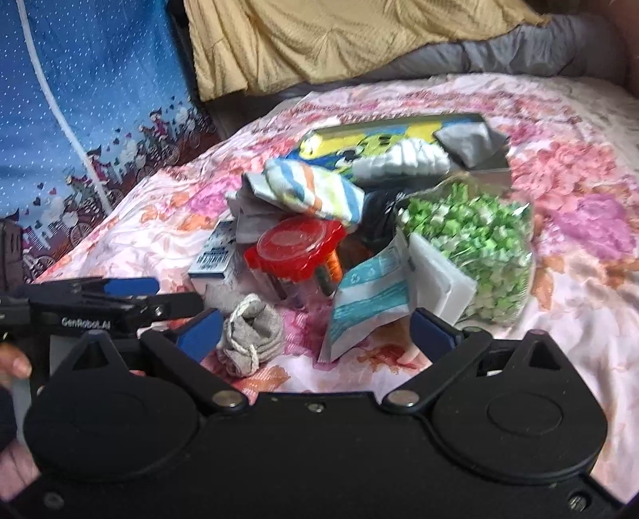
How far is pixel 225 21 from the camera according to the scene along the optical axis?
104.3 cm

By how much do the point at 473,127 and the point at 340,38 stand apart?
1.02 m

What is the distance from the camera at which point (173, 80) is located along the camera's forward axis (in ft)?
3.65

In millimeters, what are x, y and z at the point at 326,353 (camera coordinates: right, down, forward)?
(0, 69, 216)

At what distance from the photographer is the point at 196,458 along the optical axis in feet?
0.14

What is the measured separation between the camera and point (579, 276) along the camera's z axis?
0.20 m

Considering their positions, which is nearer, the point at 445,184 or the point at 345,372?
the point at 345,372

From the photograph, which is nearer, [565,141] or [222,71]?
[565,141]

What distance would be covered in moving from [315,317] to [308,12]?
148.5cm

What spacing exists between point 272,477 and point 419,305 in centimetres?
15.4

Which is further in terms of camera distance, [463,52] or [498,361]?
[463,52]

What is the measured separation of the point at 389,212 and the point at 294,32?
1.29 metres

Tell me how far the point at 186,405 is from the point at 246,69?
1495 millimetres

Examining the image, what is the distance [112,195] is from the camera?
907 mm

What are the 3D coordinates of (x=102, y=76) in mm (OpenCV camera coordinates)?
(-893, -731, 764)

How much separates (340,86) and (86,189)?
108.1 cm

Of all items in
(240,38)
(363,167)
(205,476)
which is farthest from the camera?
(240,38)

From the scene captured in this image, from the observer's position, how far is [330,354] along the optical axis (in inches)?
8.30

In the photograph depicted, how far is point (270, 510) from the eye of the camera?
0.108 ft

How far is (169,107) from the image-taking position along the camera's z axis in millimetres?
1118

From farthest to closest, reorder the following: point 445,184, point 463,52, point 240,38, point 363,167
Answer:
point 240,38, point 463,52, point 363,167, point 445,184

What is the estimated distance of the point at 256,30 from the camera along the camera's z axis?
1124mm

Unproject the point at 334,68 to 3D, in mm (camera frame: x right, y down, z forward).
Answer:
(31, -788, 1056)
